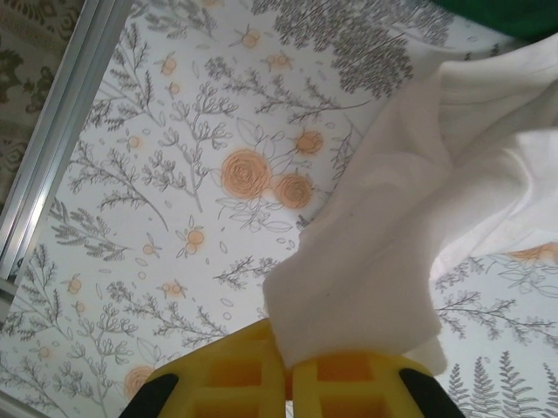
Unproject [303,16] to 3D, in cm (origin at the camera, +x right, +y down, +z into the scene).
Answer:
(1.7, -14.8, 25.9)

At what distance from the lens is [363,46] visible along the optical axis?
0.26m

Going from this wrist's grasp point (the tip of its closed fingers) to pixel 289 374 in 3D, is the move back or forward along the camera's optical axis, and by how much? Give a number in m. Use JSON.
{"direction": "back", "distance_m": 0.028}

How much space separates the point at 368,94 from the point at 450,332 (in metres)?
0.19

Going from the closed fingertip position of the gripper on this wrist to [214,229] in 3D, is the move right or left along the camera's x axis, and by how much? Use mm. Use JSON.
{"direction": "left", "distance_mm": 56}

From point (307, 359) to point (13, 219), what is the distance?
1.167 ft

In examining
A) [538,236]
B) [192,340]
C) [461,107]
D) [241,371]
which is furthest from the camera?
[192,340]

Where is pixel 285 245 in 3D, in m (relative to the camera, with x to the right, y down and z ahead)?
(0.003, 0.028, 0.270)

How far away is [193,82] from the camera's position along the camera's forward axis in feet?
0.89

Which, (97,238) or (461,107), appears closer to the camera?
(461,107)

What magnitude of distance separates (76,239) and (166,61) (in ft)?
0.55

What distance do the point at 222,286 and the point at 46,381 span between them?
0.609ft

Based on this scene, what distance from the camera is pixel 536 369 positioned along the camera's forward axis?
255 mm

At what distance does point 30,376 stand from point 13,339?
0.04m

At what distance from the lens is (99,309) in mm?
290

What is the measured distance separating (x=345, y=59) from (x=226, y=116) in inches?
4.02

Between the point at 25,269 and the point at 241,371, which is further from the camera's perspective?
the point at 25,269

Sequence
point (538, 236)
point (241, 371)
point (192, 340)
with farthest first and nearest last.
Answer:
point (192, 340), point (538, 236), point (241, 371)

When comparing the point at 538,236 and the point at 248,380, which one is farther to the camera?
the point at 538,236

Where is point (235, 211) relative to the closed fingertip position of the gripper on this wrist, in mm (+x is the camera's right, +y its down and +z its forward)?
(-39, -33, 179)

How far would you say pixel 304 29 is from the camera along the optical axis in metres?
0.26

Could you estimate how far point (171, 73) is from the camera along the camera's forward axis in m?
0.27

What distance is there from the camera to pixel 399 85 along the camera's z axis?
0.26 m

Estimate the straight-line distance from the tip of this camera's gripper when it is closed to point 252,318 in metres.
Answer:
0.19

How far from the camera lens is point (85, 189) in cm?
28.6

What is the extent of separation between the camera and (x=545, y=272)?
251mm

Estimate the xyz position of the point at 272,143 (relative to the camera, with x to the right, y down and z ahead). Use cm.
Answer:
(-0.8, -5.2, 26.7)
